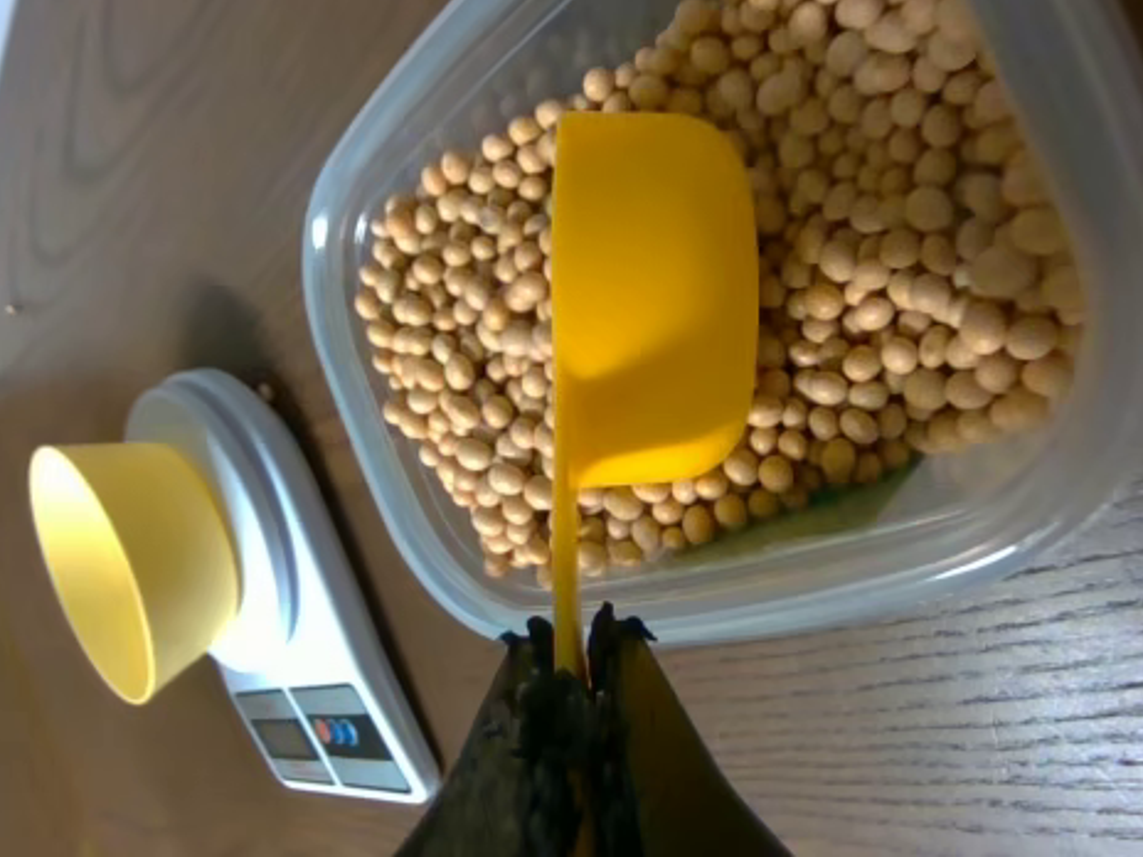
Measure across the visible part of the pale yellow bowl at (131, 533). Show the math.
True size ≈ 10.1 cm
Edge pixels: (101, 443), (178, 672)
Apparent size = √((178 - 101)² + (672 - 443)²) = 242 px
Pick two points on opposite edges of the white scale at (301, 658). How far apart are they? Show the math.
True size ≈ 21.5 cm
Edge pixels: (181, 375), (360, 797)
Apparent size = √((360 - 181)² + (797 - 375)²) = 458 px
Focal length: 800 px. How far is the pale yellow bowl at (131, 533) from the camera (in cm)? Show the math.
Distance from the camera = focal length · true size / apparent size = 800 · 10.1 / 242 = 33.4 cm
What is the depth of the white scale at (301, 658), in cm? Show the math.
Distance from the camera = focal length · true size / apparent size = 800 · 21.5 / 458 = 37.6 cm
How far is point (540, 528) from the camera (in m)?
0.174
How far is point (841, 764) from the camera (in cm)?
21.2
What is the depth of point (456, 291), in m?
0.174
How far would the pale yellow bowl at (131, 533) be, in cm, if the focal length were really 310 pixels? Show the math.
Distance from the camera = focal length · true size / apparent size = 310 · 10.1 / 242 = 12.9 cm
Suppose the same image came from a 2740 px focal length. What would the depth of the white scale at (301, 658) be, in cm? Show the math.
Distance from the camera = focal length · true size / apparent size = 2740 · 21.5 / 458 = 128.6 cm
